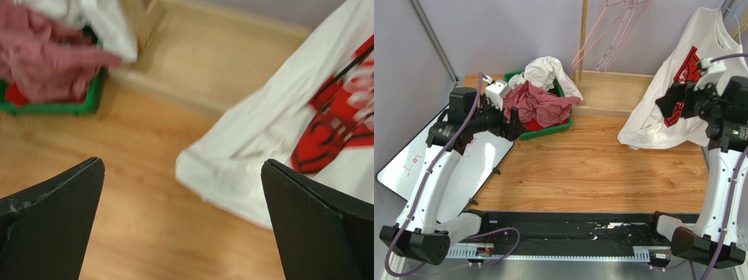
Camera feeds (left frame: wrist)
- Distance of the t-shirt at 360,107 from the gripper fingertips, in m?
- ~0.32 m
